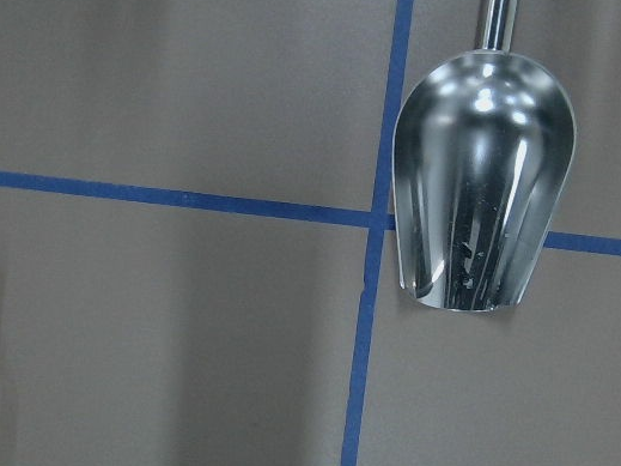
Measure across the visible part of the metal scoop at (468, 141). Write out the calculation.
Actual size ≈ 9.9 cm
Opposite edges: (393, 141), (574, 141)
Size in pixels = 574 - 393 = 181 px
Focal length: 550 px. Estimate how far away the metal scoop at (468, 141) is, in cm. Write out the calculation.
Depth = focal length * actual size / size in pixels = 550 * 9.9 / 181 = 30.1 cm
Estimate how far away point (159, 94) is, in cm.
35.3
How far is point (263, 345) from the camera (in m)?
0.352
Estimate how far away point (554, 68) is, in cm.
33.2
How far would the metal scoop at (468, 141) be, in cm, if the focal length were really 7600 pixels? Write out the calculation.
Depth = focal length * actual size / size in pixels = 7600 * 9.9 / 181 = 415.7 cm
